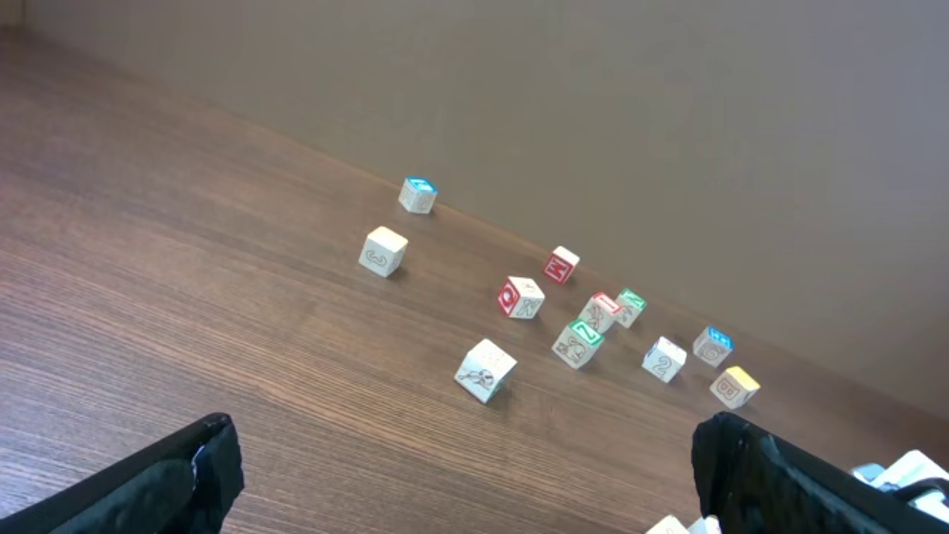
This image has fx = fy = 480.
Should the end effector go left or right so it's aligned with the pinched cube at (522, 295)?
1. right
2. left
1
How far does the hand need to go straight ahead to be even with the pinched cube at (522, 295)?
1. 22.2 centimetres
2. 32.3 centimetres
2
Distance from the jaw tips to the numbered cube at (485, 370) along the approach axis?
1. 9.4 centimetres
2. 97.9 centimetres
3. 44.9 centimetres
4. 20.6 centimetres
4
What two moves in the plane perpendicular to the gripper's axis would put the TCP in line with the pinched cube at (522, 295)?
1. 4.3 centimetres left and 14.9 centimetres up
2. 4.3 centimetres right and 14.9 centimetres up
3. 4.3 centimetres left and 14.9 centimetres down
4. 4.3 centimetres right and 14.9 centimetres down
4
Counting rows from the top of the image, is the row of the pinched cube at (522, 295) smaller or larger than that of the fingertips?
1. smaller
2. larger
1
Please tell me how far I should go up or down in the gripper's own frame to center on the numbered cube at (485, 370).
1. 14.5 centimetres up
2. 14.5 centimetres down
2
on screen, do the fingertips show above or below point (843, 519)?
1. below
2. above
2
